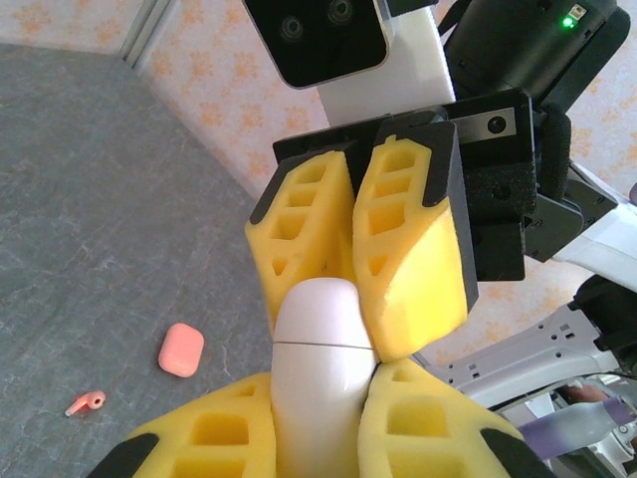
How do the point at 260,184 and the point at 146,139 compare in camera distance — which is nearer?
the point at 146,139

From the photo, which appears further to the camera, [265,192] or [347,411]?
[265,192]

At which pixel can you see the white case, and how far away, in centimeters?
[320, 354], 7.3 centimeters

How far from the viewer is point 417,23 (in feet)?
0.42

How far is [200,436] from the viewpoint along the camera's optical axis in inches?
2.68

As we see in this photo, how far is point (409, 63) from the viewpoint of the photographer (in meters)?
0.14

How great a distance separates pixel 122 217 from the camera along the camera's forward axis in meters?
0.52

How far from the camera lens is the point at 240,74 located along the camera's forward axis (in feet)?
2.45

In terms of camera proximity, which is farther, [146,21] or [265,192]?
[146,21]

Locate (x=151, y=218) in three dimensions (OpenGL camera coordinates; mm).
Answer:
(-229, 30, -553)

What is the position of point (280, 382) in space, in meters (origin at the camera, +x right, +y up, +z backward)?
(-0.006, -0.027, -0.075)

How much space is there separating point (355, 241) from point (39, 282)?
41.6 cm

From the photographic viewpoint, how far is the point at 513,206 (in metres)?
0.14

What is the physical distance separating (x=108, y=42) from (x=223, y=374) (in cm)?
66.2

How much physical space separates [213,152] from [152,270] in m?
0.40

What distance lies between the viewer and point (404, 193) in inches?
4.01

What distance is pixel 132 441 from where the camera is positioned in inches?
2.42
